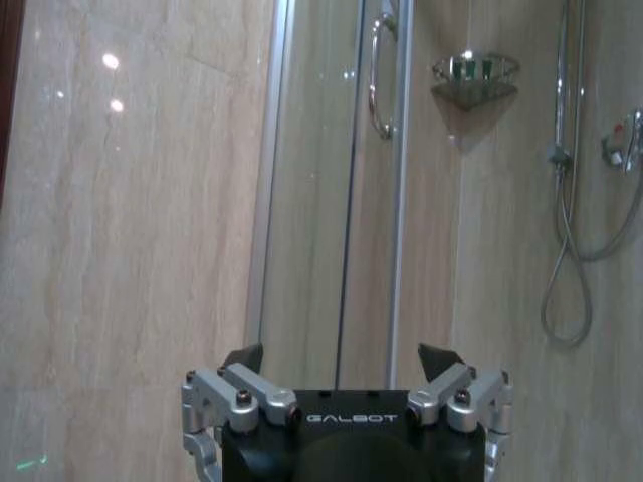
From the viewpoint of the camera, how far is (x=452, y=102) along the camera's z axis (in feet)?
4.291

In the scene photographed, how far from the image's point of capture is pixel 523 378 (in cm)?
105.8

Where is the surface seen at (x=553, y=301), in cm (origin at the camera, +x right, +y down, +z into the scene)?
(70.5, 13.6, 101.8)

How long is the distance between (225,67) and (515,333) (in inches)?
42.94

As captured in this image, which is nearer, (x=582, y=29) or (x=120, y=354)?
(x=120, y=354)

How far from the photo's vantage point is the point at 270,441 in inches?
5.05

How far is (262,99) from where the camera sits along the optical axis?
2.946 ft

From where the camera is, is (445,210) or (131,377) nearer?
(131,377)

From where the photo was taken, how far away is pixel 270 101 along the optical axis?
0.891 m

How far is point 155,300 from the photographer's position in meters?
0.760

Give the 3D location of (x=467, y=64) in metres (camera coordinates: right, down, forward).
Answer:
(0.523, -0.501, 1.217)

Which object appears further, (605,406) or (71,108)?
(605,406)

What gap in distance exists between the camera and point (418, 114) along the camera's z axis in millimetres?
1234

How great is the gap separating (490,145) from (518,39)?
0.288 meters

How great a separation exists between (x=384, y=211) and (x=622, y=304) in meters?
0.808

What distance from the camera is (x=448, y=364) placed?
0.592ft

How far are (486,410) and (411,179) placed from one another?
1116 millimetres

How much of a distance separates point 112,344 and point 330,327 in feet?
1.646

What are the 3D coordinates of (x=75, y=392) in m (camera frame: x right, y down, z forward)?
(-0.533, 0.236, 0.684)

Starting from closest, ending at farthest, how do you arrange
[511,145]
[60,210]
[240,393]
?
[240,393], [60,210], [511,145]

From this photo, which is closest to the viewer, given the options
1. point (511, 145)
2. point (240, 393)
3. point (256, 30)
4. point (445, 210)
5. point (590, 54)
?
point (240, 393)

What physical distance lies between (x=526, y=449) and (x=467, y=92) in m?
0.953

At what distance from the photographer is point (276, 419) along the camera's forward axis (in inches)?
5.31
